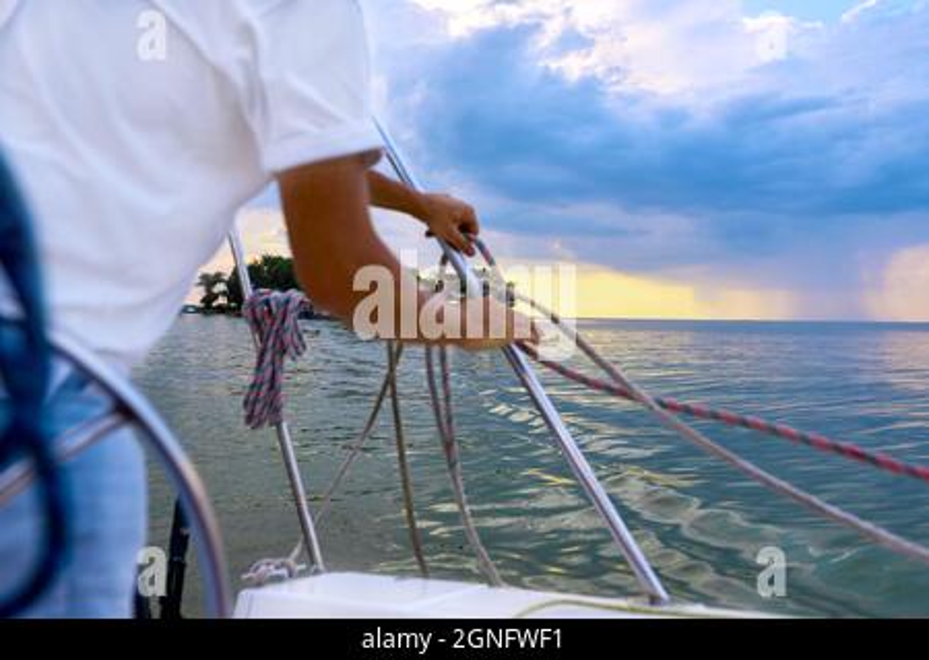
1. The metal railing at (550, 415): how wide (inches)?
1.1 inches
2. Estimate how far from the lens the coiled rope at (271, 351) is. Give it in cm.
326.6 centimetres
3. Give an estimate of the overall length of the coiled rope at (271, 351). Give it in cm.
27.2 centimetres
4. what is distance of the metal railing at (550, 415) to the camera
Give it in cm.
318.1 centimetres
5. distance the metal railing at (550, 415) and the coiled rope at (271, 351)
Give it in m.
0.566 metres
